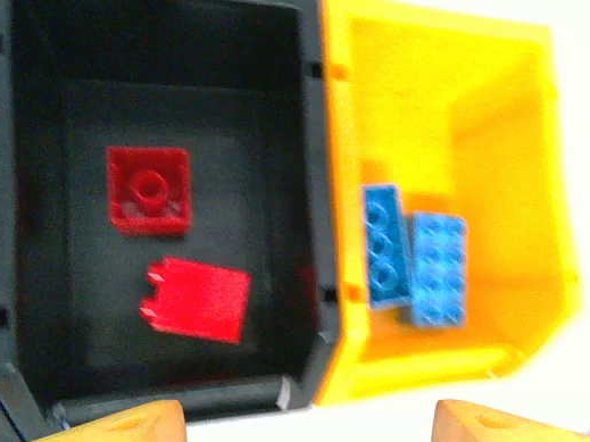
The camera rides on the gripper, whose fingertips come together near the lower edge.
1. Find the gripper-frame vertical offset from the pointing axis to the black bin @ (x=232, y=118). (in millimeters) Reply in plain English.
In gripper coordinates, the vertical correction needed to align with the black bin @ (x=232, y=118) is 33 mm up.
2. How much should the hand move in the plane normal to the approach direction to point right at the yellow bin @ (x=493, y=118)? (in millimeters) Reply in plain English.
Aligning the claw with the yellow bin @ (x=493, y=118) in the gripper's own frame takes 103 mm to the right and 33 mm up.
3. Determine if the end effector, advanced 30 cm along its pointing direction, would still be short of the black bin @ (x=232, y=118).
Nope
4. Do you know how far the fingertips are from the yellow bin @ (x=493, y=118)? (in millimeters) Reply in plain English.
The yellow bin @ (x=493, y=118) is located 212 mm from the end effector's fingertips.
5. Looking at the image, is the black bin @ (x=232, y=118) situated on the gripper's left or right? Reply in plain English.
The black bin @ (x=232, y=118) is positioned to the gripper's left.
